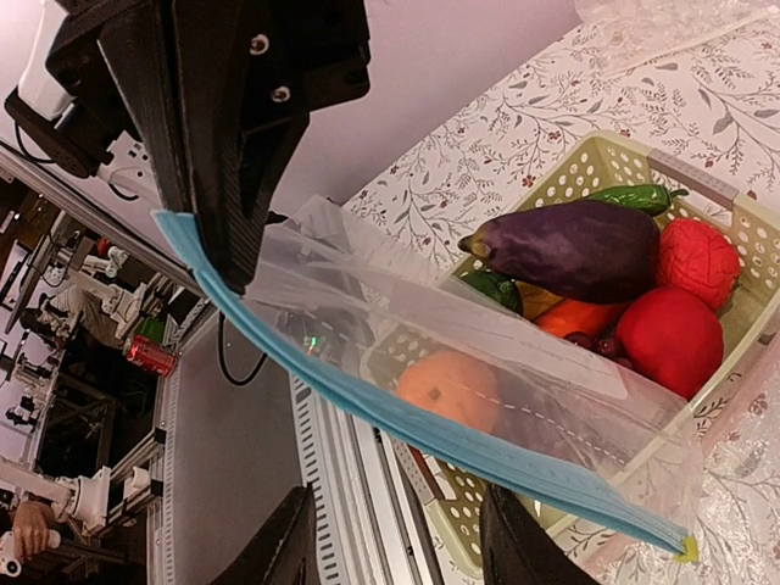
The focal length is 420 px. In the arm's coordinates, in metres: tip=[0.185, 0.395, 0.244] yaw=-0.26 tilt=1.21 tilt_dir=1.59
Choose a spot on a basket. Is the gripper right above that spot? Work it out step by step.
Basket: at (605, 159)
Spot straight below the gripper: (565, 523)
Gap right in the image ~ 0.108 m
Gap up in the image ~ 0.269 m
Image right, in the arm's axes = (cos(yaw), sin(yaw)) = (cos(-0.26), sin(-0.26)) = (0.966, -0.257)
Image up, in the arm's axes = (-sin(yaw), cos(yaw)) = (0.257, 0.966)
Move = gap right * image right + gap up * image up = 0.108 * (0.966, -0.257) + 0.269 * (0.257, 0.966) = (0.173, 0.232) m
Target = tip + move = (0.185, 0.395) + (0.173, 0.232) = (0.358, 0.627) m
Length of the move = sqrt(0.173**2 + 0.232**2) = 0.289 m
Lined up (within 0.02 m)? 0.289 >= 0.02, so no
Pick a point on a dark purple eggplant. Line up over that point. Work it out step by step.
Dark purple eggplant: at (586, 250)
Spot straight below the gripper: (565, 523)
Gap right in the image ~ 0.058 m
Gap up in the image ~ 0.156 m
Image right, in the arm's axes = (cos(yaw), sin(yaw)) = (cos(-0.26), sin(-0.26)) = (0.966, -0.257)
Image up, in the arm's axes = (-sin(yaw), cos(yaw)) = (0.257, 0.966)
Move = gap right * image right + gap up * image up = 0.058 * (0.966, -0.257) + 0.156 * (0.257, 0.966) = (0.096, 0.136) m
Target = tip + move = (0.185, 0.395) + (0.096, 0.136) = (0.281, 0.531) m
Length of the move = sqrt(0.096**2 + 0.136**2) = 0.166 m
Lined up before the move (within 0.02 m)? 0.166 >= 0.02, so no
